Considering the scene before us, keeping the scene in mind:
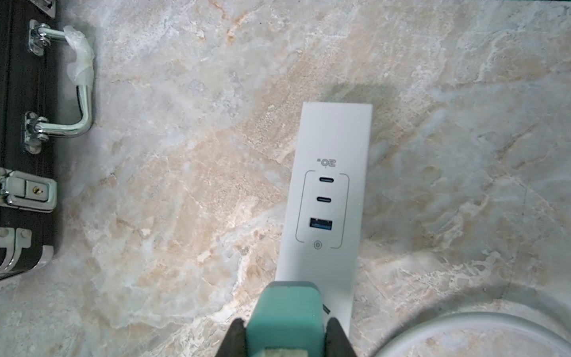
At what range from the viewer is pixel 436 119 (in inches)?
7.09

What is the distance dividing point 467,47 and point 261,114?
151 mm

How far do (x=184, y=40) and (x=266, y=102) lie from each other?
104 mm

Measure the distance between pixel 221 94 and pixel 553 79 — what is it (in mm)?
227

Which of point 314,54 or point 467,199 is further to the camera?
point 314,54

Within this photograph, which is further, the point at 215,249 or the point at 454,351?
the point at 215,249

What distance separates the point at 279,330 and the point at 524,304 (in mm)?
152

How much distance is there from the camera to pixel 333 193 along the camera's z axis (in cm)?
15.2

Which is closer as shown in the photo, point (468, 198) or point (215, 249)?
point (468, 198)

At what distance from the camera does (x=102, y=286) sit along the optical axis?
20.1 centimetres

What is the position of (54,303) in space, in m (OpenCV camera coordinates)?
(-0.182, 0.092, 0.206)

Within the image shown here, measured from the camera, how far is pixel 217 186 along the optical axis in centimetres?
20.2

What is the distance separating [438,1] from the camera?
201mm

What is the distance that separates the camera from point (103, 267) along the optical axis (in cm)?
20.5

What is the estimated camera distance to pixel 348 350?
0.068m

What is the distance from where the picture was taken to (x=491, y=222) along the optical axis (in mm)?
160

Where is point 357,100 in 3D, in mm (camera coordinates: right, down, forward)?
(52, -52, 195)
